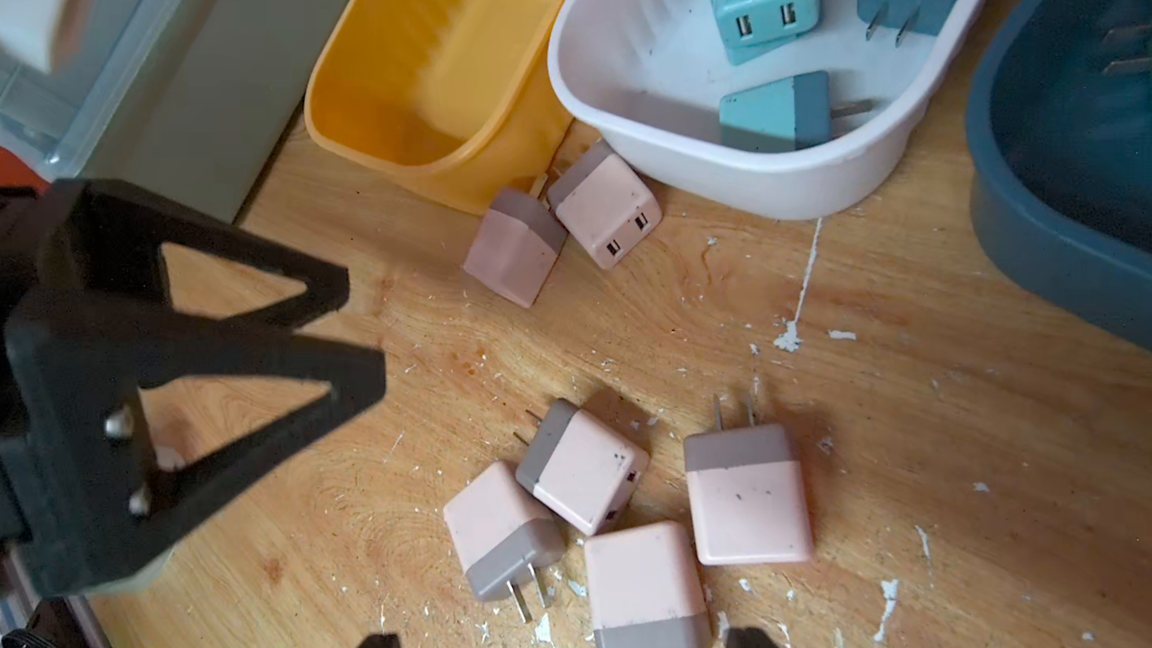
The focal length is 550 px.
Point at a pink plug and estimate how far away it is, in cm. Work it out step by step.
Position in the image: (646, 592)
Edge pixels: (592, 629), (705, 608)
Apparent span = sqrt((705 - 592)^2 + (629 - 608)^2) = 115 px
Real span: about 4.4 cm
Distance from the camera = focal length * real span / apparent span = 550 * 4.4 / 115 = 21.0 cm
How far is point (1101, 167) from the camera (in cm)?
20.2
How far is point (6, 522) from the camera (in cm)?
11.5
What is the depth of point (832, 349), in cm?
22.8
